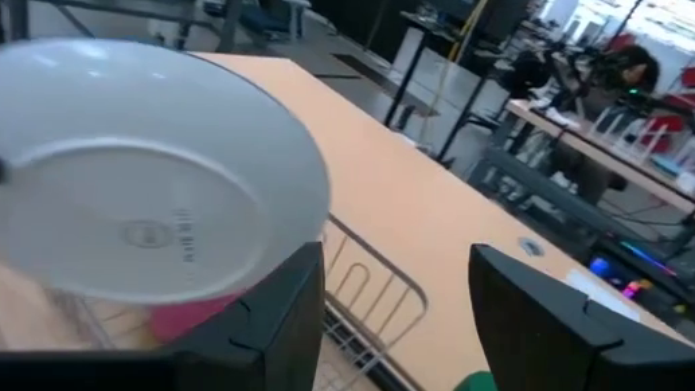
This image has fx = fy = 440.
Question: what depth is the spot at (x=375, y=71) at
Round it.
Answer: 4.5 meters

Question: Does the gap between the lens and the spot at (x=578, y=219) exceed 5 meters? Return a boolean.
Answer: false

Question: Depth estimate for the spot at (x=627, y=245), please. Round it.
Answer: 2.1 meters

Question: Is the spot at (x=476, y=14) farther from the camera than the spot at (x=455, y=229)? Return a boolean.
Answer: true

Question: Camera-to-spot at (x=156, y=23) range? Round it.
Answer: 3.4 meters

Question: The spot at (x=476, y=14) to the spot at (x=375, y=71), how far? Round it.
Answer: 2.2 meters

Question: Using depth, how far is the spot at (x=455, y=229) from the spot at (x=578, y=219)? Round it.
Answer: 1.5 meters

